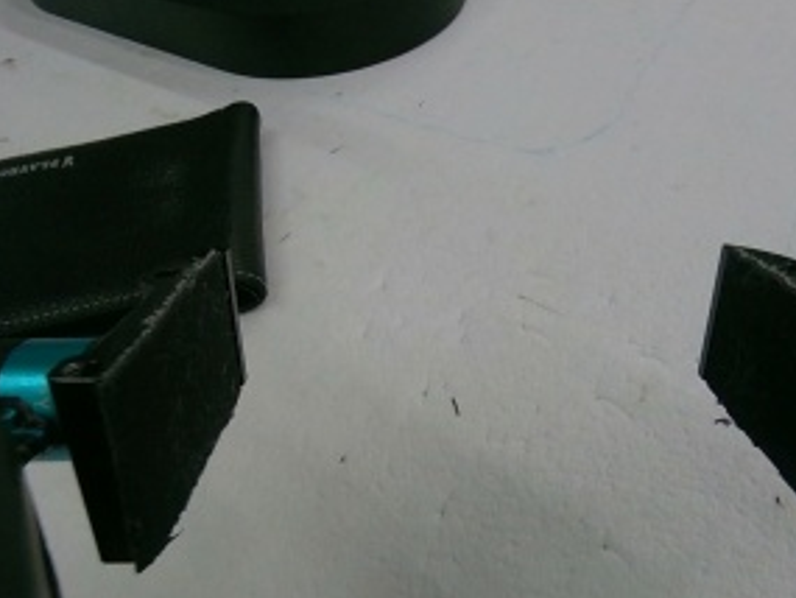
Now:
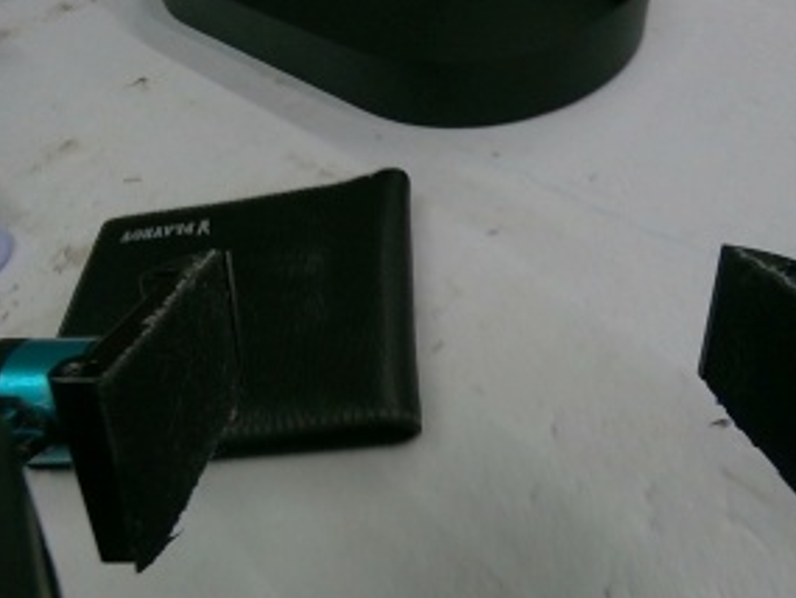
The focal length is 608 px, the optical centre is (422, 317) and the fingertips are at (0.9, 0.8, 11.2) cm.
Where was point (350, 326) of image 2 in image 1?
[202, 218]
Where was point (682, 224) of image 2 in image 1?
[494, 131]
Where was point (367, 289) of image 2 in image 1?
[217, 190]
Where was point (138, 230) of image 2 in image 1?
[4, 169]
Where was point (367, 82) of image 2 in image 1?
[226, 43]
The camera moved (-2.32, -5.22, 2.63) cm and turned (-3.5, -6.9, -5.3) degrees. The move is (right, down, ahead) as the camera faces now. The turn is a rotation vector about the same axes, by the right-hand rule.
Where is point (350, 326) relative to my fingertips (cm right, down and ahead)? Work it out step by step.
Match in image 1: (202, 218)
Lens distortion: small
With the camera's turn undone = (202, 218) rotated by (3.5, 6.9, 5.3) degrees = (291, 167)
Parallax in y = 167 − 326 = -159 px
Pixels from centre = 167 − 317 = -150 px
Depth = (focal length × move down − pixels from centre × move ahead) / parallax = (608 × (-5.22) − (-150) × 2.63) / (-159) = (-3173.76 − (-394.5)) / (-159) = -2779.26 / (-159) = 17.5 cm
Right of the camera = (x − centre x) × depth / focal length = (350 − 422) × 17.5 / 608 = -2.1 cm
Down from the camera = (y − centre y) × depth / focal length = (326 − 317) × 17.5 / 608 = 0.3 cm
Offset = (right, down, depth) − fingertips = (-2.1, 0.3, 17.5) − (0.9, 0.8, 11.2) = (-3.0, -0.5, 6.3) cm
Between the fingers? no
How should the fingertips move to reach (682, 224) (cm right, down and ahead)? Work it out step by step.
Match in image 1: (494, 131)
Lens distortion: small
With the camera's turn undone = (494, 131) rotated by (3.5, 6.9, 5.3) degrees = (592, 96)
Parallax in y = 96 − 224 = -128 px
Pixels from centre = 96 − 317 = -221 px
Depth = (focal length × move down − pixels from centre × move ahead) / parallax = (608 × (-5.22) − (-221) × 2.63) / (-128) = (-3173.76 − (-581.23)) / (-128) = -2592.53 / (-128) = 20.3 cm
Right of the camera = (x − centre x) × depth / focal length = (682 − 422) × 20.3 / 608 = 8.7 cm
Down from the camera = (y − centre y) × depth / focal length = (224 − 317) × 20.3 / 608 = -3.1 cm
Offset = (right, down, depth) − fingertips = (8.7, -3.1, 20.3) − (0.9, 0.8, 11.2) = (7.8, -3.9, 9.1) cm
Between the fingers? no
